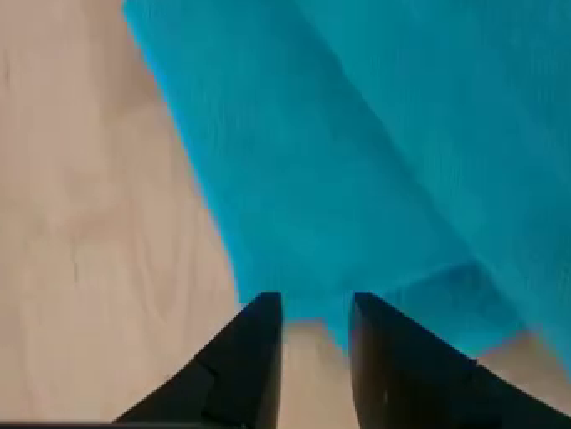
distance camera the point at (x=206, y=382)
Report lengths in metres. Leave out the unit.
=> 0.065
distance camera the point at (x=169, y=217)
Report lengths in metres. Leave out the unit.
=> 0.176
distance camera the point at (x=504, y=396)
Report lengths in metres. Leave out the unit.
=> 0.063
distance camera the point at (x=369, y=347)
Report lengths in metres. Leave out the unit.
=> 0.088
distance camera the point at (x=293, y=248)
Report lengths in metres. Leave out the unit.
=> 0.161
